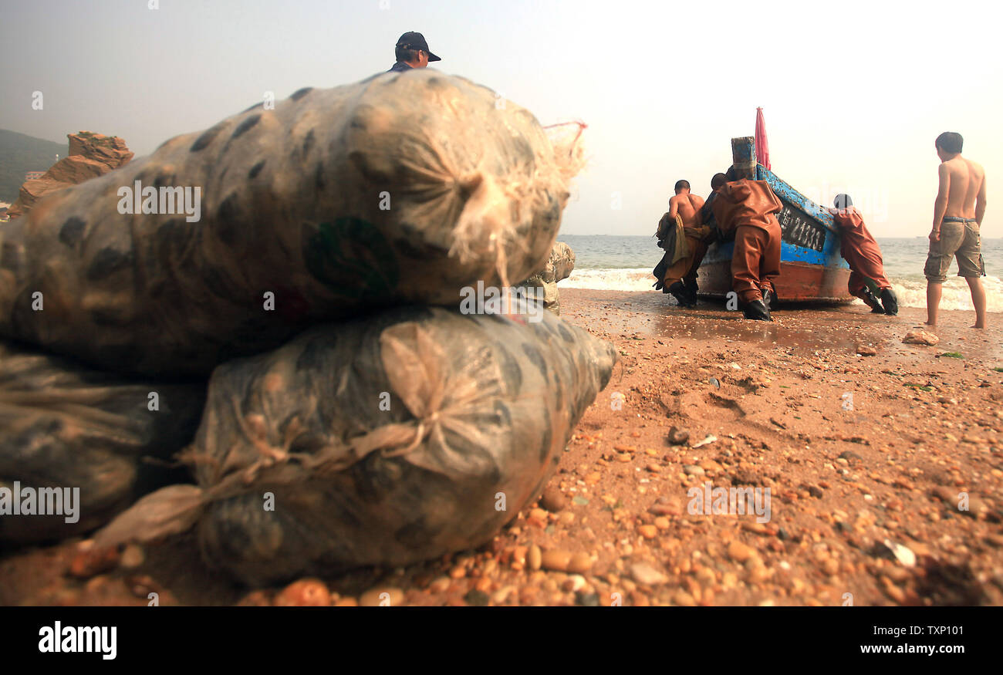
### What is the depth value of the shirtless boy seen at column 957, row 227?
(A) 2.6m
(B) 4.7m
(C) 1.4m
(B)

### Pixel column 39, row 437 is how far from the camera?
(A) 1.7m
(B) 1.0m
(A)

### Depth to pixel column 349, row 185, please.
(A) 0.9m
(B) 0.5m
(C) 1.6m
(C)

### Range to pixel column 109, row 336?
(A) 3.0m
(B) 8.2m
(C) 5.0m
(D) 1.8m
(D)

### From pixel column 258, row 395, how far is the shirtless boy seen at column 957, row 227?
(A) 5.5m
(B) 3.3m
(A)

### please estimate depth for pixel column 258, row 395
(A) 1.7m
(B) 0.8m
(A)

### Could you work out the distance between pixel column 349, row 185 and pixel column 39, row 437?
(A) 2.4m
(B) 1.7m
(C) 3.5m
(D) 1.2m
(D)

